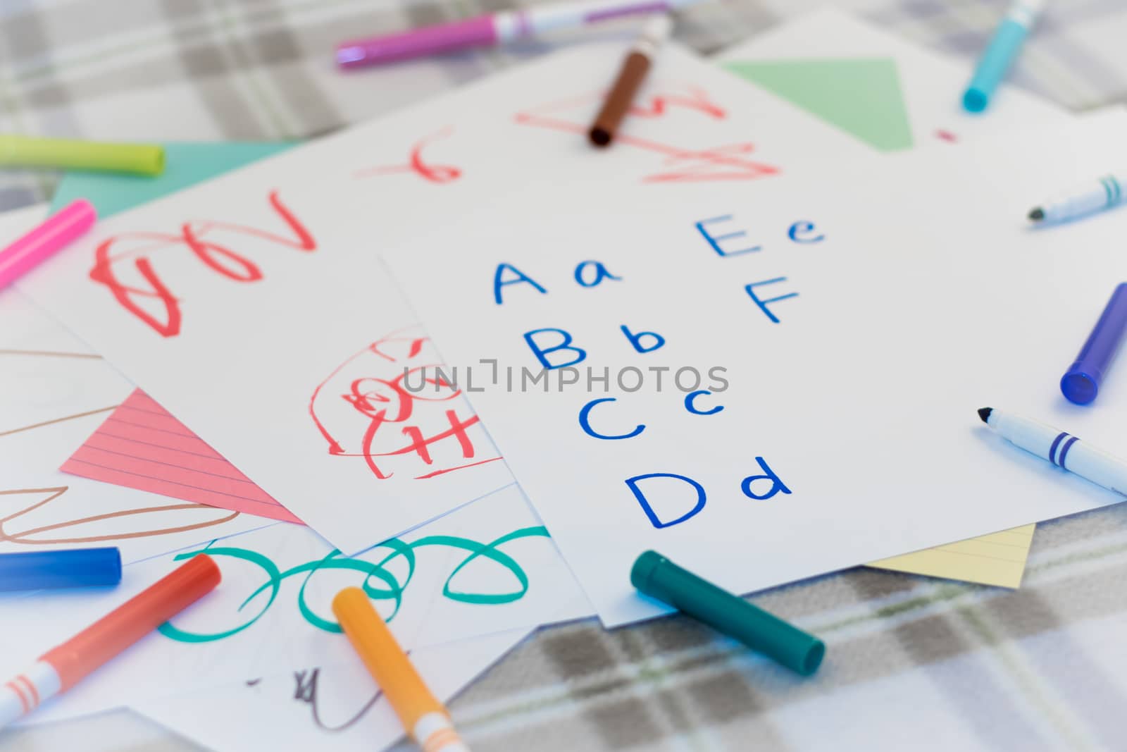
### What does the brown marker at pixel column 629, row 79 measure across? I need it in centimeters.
around 1.1 cm

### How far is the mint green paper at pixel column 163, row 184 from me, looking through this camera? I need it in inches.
around 27.5 in

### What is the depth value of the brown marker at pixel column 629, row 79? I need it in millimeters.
around 734 mm

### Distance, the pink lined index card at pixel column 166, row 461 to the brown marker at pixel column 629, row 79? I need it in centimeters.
around 28.3 cm

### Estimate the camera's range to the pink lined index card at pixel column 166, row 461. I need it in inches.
around 22.6 in

